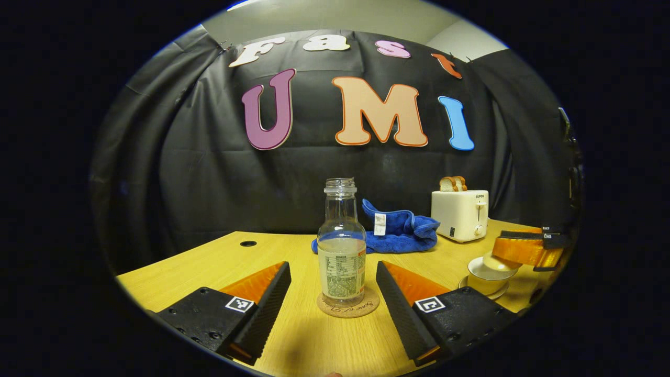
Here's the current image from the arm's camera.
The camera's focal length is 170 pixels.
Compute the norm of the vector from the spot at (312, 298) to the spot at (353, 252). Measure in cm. 12.7 cm.
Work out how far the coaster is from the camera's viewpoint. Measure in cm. 15.9 cm.
